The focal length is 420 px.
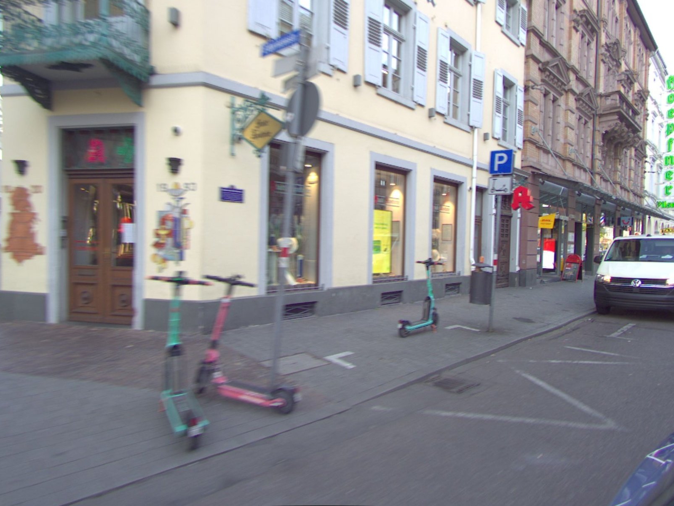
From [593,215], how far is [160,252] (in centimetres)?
2166

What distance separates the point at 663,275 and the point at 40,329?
39.4ft

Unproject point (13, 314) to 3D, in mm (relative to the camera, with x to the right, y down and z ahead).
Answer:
(-5351, 978, 6773)

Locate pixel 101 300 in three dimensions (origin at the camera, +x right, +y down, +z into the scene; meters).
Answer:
(-3.87, 0.74, 6.76)

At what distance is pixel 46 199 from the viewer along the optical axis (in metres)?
6.65

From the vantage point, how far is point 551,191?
53.0ft

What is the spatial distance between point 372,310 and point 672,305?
6467 mm

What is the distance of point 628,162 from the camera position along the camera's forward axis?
26724mm

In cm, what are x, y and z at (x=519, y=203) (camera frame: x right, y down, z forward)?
(544, -141, 1262)

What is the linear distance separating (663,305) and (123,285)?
1087 centimetres

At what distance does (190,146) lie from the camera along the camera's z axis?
20.3 ft

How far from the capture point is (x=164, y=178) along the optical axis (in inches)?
247

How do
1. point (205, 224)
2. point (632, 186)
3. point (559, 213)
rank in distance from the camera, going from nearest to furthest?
point (205, 224) < point (559, 213) < point (632, 186)

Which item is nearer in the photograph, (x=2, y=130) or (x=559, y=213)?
(x=2, y=130)

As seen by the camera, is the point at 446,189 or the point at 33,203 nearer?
the point at 33,203

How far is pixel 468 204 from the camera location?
12.1m

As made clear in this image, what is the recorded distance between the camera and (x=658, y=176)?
3426cm

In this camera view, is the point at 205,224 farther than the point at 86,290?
No

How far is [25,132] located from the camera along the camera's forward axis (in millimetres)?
6663

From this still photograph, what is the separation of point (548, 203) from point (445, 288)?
7.46 meters

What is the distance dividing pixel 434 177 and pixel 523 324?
4.25 meters

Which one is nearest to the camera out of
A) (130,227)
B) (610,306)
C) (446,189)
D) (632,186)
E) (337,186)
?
(130,227)

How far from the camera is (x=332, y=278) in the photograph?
8198 mm
